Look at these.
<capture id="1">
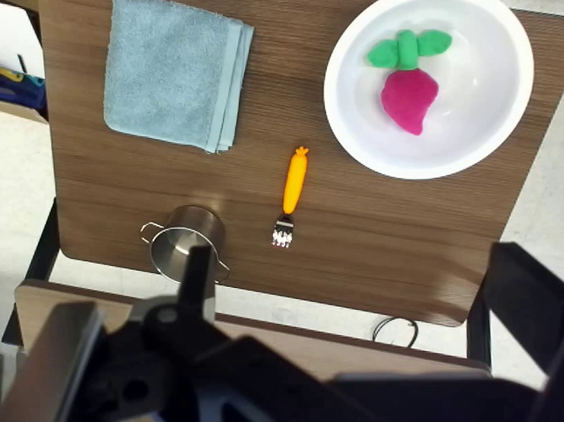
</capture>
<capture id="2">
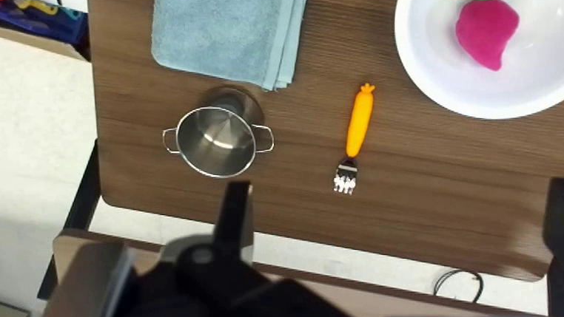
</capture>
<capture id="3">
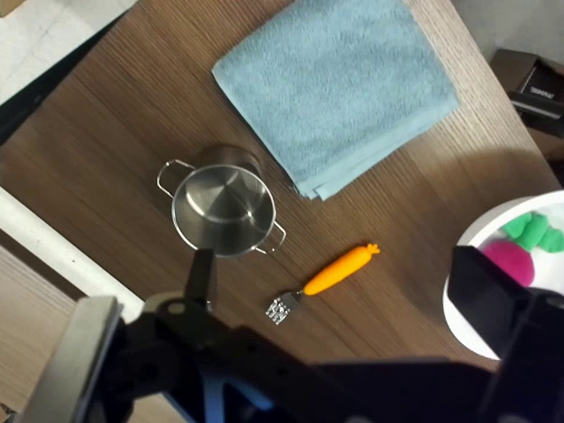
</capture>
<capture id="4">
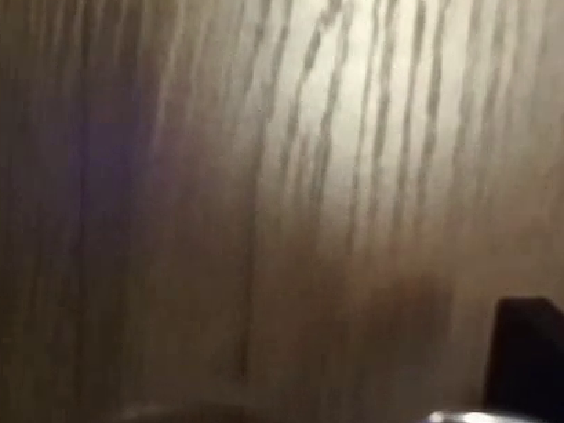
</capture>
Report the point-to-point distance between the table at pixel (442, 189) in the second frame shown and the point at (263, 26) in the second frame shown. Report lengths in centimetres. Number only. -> 30.8
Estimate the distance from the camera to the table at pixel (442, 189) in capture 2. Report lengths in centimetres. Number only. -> 69.2
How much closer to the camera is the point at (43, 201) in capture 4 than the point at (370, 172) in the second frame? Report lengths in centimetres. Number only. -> 53.3
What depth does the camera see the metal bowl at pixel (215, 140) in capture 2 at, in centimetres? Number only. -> 69.6
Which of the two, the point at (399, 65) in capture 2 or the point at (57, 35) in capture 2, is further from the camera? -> point at (57, 35) in capture 2
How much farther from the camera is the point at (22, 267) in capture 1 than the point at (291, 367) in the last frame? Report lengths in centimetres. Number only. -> 158.2
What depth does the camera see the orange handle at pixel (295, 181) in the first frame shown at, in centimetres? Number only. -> 65.8
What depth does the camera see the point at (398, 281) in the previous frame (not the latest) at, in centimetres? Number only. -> 52.3
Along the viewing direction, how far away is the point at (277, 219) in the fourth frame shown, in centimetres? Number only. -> 17.2
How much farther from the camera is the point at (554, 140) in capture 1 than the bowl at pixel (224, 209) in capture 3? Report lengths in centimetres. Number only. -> 86.9
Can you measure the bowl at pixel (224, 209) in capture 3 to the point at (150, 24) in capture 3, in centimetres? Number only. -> 18.6
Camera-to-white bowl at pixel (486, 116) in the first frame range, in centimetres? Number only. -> 55.4
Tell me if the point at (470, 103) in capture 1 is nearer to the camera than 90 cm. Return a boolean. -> true
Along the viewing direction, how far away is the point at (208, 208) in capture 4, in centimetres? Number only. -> 17.0
